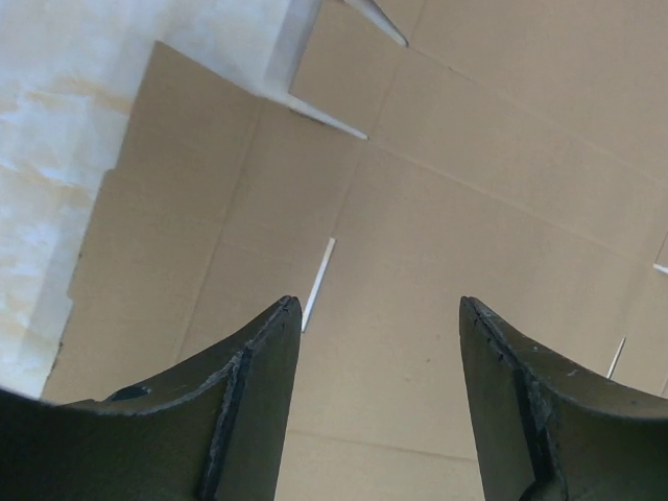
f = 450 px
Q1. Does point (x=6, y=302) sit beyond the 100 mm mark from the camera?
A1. yep

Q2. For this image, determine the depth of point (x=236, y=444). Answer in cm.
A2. Maybe 8.5 cm.

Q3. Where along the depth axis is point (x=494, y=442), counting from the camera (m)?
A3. Approximately 0.101 m.

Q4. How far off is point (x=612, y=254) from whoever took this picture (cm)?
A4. About 32.1 cm.

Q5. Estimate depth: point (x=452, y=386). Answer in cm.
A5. It's 30.6 cm away.

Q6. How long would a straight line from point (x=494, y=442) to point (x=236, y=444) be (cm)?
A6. The distance is about 5.8 cm.

